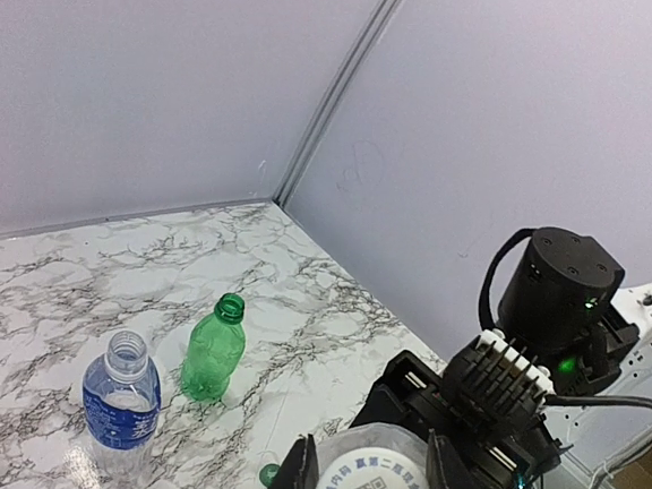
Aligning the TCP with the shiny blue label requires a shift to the left.
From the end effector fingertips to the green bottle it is 319 millimeters.
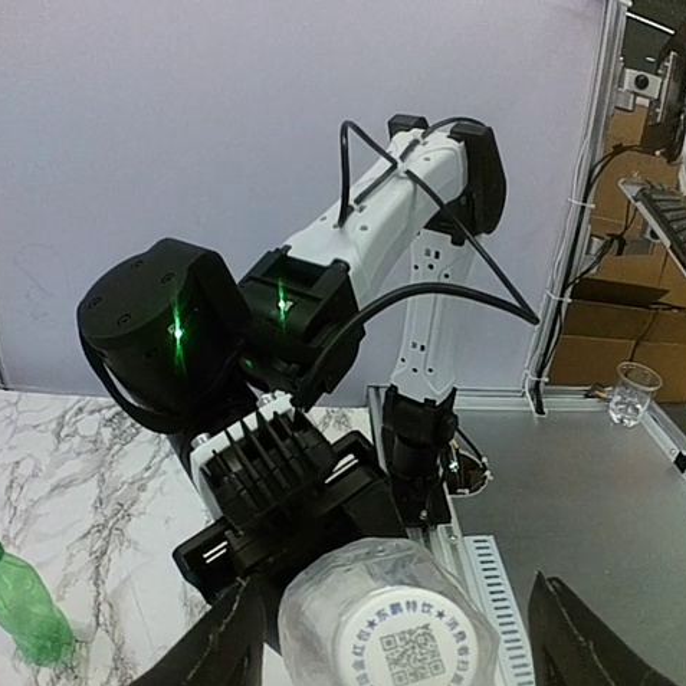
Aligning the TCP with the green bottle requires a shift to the left.
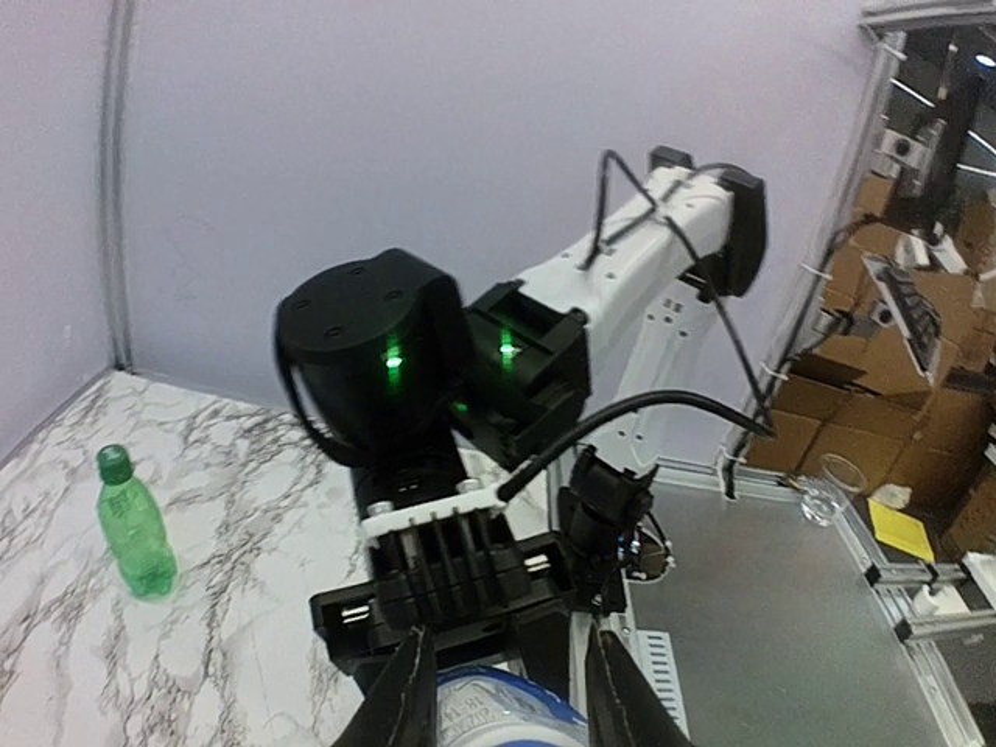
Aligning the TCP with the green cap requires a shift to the left.
